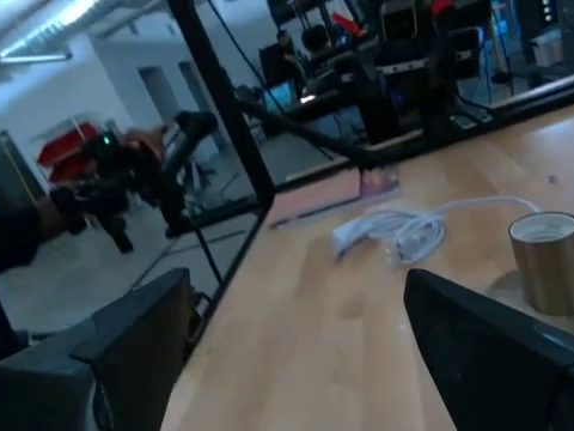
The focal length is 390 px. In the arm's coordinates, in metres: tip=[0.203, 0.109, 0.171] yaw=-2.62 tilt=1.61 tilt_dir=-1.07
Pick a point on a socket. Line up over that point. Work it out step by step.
Socket: at (550, 263)
Going straight down, the gripper lands: below the picture
Gap right in the picture ~ 0.142 m
Gap up in the picture ~ 0.139 m
Picture right, in the arm's axes = (cos(yaw), sin(yaw)) = (cos(-2.62), sin(-2.62)) = (-0.867, -0.498)
Picture up, in the arm's axes = (-sin(yaw), cos(yaw)) = (0.498, -0.867)
Move = gap right * picture right + gap up * picture up = 0.142 * (-0.867, -0.498) + 0.139 * (0.498, -0.867) = (-0.054, -0.191) m
New position = tip + move = (0.203, 0.109) + (-0.054, -0.191) = (0.149, -0.082) m
Length of the move = sqrt((-0.054)**2 + (-0.191)**2) = 0.198 m
Lined up to begin with (within 0.02 m)? 0.198 >= 0.02, so no
